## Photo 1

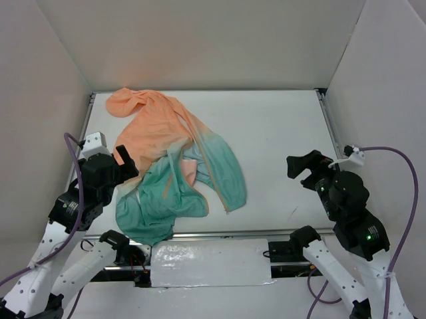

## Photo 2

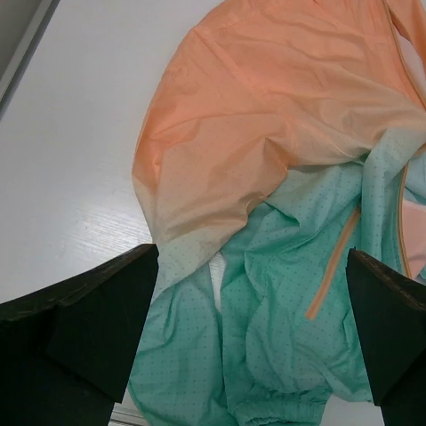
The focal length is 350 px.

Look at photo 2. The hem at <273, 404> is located 10.0 in from the end effector's fingertips.
